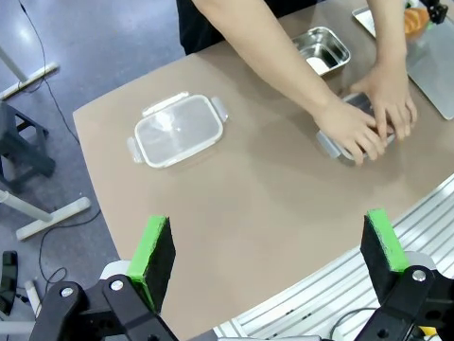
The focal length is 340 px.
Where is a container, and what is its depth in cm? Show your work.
Location: (181, 126)
Edges: (131, 151), (222, 105)
Span in pixels = √((222 - 131)² + (151 - 105)²) = 102 px
Actual span ≈ 23.5 cm
Distance = focal length × actual span / span in pixels = 340 × 23.5 / 102 = 78.3 cm
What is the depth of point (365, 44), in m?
0.89
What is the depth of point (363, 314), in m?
0.69
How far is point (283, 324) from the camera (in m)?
0.69
